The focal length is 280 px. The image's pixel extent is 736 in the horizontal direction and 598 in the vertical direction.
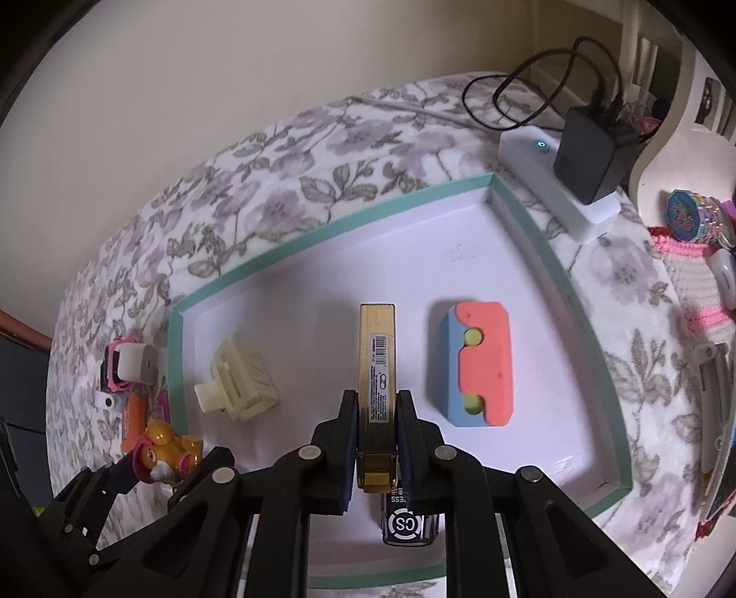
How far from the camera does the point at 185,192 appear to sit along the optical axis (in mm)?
329

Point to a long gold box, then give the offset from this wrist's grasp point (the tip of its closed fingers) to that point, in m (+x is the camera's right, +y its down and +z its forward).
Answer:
[377, 354], offset (0.001, -0.024, -0.014)

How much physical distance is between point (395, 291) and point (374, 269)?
0.023 metres

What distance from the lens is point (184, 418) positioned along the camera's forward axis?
18.2 centimetres

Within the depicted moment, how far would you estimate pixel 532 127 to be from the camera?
7.00 inches

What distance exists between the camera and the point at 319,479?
0.229ft

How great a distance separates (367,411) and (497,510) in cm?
6.1

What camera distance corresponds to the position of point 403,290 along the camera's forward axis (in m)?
0.187

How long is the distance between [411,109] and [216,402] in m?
0.352

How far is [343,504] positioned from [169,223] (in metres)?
0.422

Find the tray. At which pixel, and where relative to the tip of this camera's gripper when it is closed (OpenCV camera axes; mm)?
[539, 242], offset (104, -88, 23)

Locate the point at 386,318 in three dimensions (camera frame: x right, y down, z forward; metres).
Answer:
(0.006, -0.002, 0.122)

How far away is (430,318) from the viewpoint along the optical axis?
177 mm

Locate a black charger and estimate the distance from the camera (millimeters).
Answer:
(584, 157), 118 millimeters

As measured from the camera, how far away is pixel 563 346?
0.487ft

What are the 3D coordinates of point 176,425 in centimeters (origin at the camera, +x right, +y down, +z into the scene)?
(-15.4, 7.9, 17.2)

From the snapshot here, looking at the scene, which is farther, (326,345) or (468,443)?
(326,345)

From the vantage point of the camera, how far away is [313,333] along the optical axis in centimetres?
19.3

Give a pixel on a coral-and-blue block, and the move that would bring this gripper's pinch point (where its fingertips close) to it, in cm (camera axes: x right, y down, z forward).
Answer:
(474,364), offset (5.2, -1.5, 1.3)

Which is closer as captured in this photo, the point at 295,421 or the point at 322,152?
the point at 295,421

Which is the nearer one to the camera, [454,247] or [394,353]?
[394,353]
